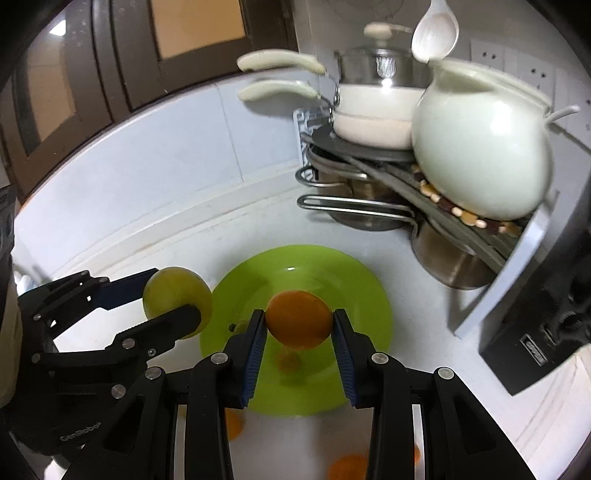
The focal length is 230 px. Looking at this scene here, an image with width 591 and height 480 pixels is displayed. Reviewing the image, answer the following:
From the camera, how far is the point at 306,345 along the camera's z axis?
106 mm

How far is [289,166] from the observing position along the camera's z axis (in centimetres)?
44.6

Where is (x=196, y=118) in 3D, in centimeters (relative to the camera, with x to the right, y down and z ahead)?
(-17.6, -23.3, 31.3)

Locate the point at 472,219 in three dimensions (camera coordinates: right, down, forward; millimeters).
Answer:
(153, -30, 157)

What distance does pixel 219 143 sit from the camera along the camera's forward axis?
36.1cm

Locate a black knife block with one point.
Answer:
(536, 314)

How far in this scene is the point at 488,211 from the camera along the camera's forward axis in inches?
5.52

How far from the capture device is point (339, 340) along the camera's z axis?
0.096 metres

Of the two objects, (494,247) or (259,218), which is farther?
(259,218)

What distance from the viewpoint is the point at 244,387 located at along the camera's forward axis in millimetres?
67

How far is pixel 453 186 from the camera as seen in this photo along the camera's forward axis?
0.155 metres

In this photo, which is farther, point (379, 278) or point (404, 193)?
point (379, 278)

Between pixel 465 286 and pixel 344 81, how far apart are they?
326 millimetres

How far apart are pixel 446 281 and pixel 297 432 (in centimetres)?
25.5

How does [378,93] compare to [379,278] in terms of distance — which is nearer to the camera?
[378,93]

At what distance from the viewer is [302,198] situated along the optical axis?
309 mm

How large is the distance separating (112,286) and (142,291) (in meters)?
0.024

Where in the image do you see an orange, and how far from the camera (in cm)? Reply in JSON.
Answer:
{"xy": [298, 318], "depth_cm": 10.5}

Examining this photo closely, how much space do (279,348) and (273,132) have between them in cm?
36.8
